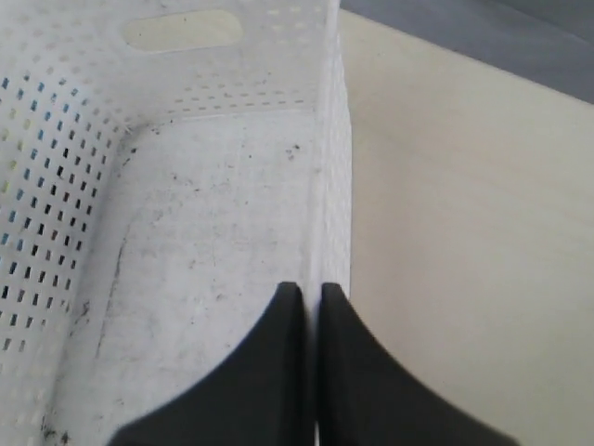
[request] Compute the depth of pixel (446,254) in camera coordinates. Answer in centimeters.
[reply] Roughly 32.0 centimeters.
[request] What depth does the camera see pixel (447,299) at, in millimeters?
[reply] Roughly 309 millimeters.
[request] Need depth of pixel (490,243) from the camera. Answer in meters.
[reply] The camera is 0.318 meters from pixel (490,243).
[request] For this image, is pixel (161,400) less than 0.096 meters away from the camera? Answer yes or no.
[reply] No.
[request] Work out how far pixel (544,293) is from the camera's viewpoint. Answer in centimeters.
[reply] It's roughly 30.1 centimeters from the lens.
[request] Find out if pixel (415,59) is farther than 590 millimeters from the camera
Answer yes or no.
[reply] No.
